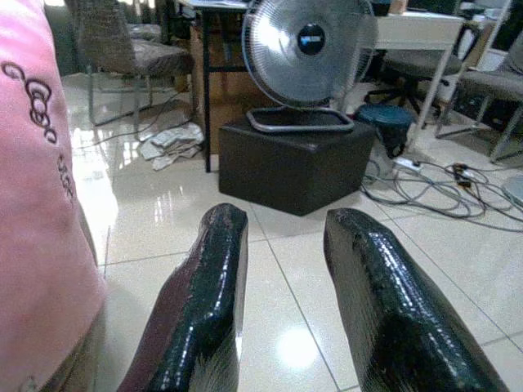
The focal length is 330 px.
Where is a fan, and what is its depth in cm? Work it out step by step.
Pixel: (307, 48)
Edges: (247, 66), (367, 66)
Span in the image = 367 - 247 = 120 px
Real span ≈ 39.2 cm
Depth = focal length × real span / span in the image = 330 × 39.2 / 120 = 107.8 cm
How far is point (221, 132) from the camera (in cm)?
118.0
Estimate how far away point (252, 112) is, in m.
1.228
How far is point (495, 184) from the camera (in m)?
1.490
